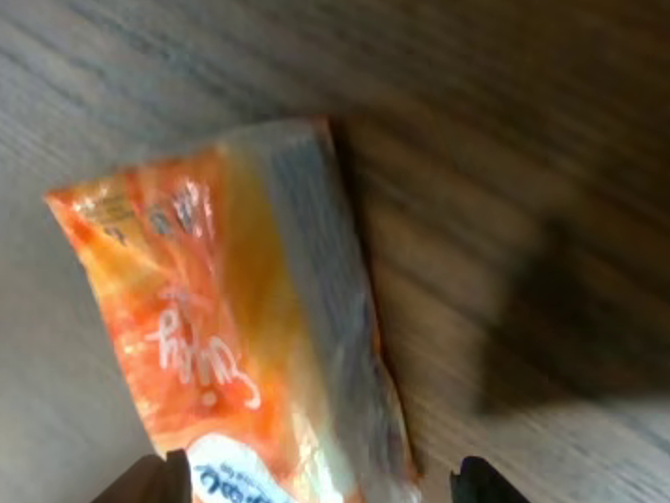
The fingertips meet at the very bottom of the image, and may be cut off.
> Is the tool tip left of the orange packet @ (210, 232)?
Nope.
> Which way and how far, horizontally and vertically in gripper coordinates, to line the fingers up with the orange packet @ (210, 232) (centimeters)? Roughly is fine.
left: 1, up: 4
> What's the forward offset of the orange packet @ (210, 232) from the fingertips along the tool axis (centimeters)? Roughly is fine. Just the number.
1
